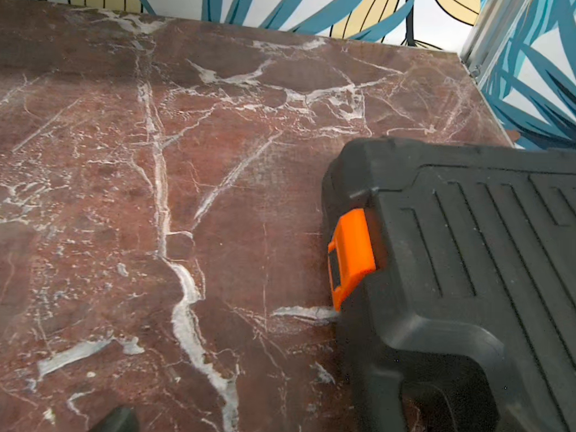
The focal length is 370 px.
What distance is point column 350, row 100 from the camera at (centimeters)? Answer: 37.2
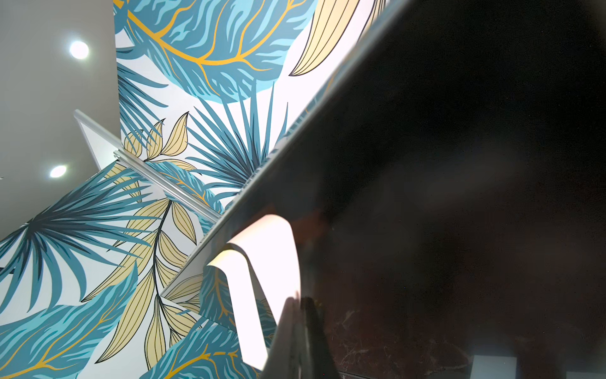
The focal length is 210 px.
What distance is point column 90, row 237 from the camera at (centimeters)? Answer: 64.6
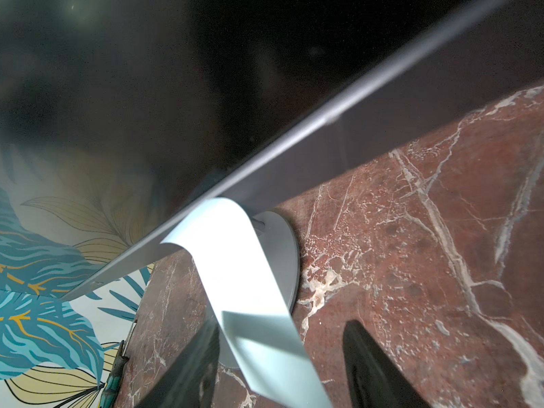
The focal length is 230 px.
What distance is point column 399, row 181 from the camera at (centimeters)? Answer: 22.4
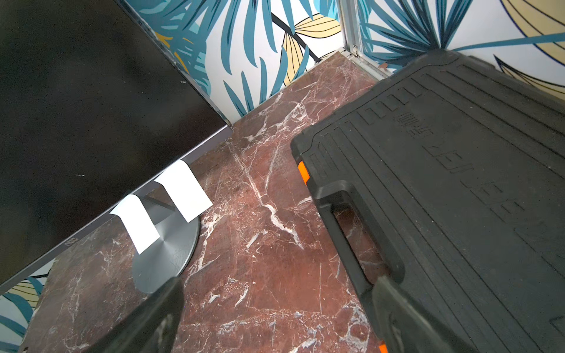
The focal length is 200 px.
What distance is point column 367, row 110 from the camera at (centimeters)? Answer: 30.1
